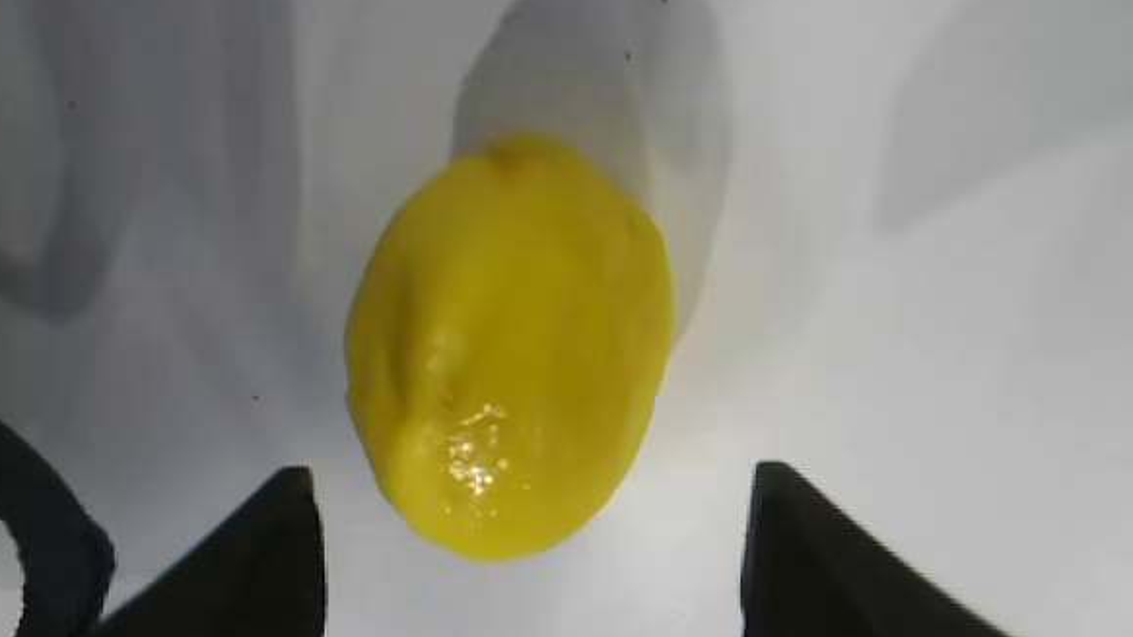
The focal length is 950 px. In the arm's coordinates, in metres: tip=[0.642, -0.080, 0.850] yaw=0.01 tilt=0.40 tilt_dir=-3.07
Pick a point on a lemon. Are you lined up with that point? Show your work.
Lemon: at (508, 344)
Spot straight below the gripper: (588, 431)
Offset right in the image ≈ -0.012 m
Offset up in the image ≈ 0.013 m
Image right, in the arm's axes = (cos(yaw), sin(yaw)) = (cos(0.01), sin(0.01)) = (1.000, 0.010)
Image up, in the arm's axes = (-sin(yaw), cos(yaw)) = (-0.010, 1.000)
Move = offset right × image right + offset up × image up = -0.012 × (1.000, 0.010) + 0.013 × (-0.010, 1.000) = (-0.012, 0.013) m
Target = tip + move = (0.642, -0.080) + (-0.012, 0.013) = (0.630, -0.067) m
Length of the move = √((-0.012)² + 0.013²) = 0.018 m
Lined up (within 0.02 m)? 0.018 < 0.02, so yes
